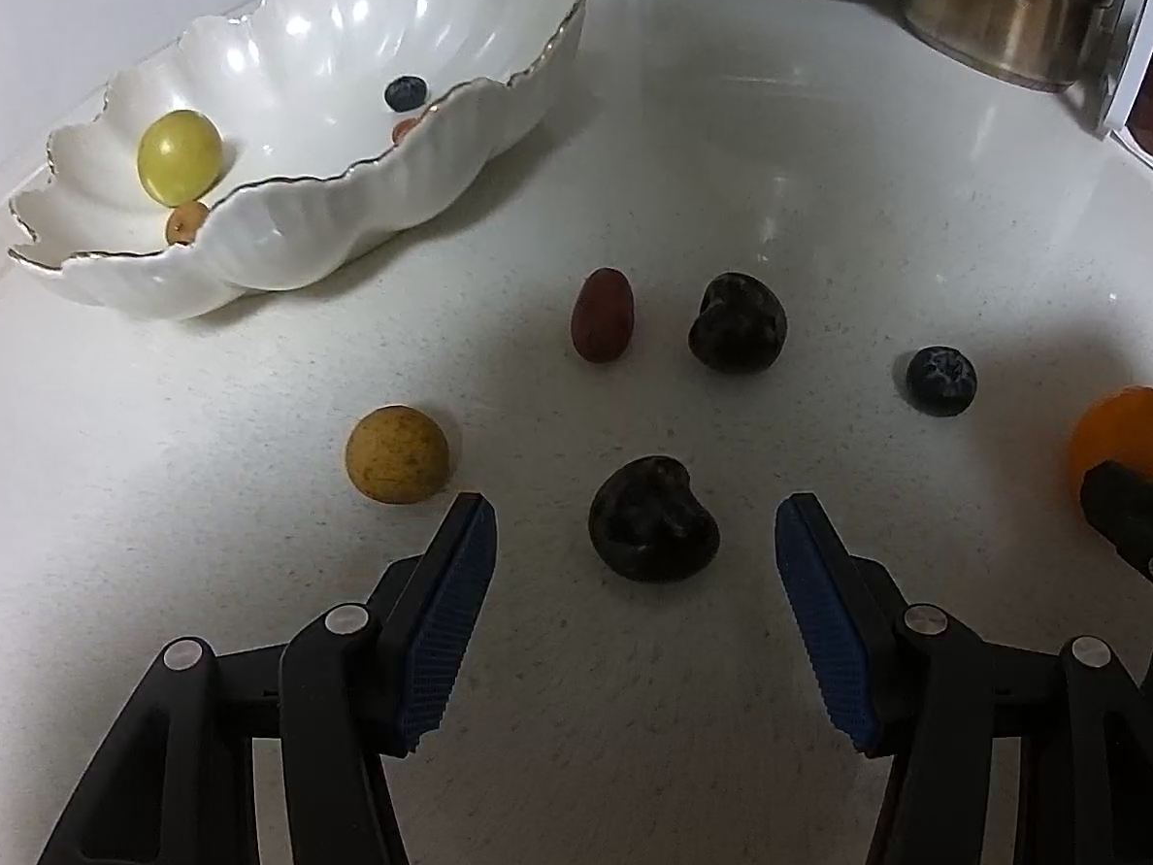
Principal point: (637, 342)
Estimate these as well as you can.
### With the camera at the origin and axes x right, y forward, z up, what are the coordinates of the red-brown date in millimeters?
(-10, 171, 11)

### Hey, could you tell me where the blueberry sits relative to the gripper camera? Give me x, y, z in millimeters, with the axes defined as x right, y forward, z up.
(88, 155, -8)

